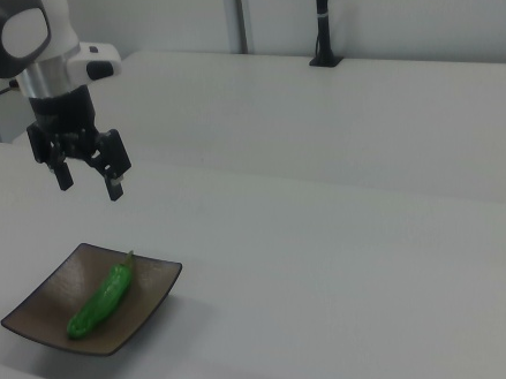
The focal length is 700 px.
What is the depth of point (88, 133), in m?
0.911
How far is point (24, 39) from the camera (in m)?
0.763
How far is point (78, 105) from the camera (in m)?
0.889
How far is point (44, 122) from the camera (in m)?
0.893
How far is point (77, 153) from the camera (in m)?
0.928
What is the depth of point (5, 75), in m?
0.767
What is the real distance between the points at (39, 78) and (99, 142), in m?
0.110
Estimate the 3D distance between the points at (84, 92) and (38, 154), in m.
0.141
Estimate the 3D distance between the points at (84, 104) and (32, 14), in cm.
15.6
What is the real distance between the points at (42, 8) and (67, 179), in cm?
28.8
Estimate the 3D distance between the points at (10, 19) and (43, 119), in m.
0.174
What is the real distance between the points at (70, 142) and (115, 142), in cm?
6.6
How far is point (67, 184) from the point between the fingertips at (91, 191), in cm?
4.4
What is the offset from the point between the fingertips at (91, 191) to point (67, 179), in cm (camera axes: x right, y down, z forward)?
-3.8, -1.9, 1.6
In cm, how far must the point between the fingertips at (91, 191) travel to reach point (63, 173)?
5.0
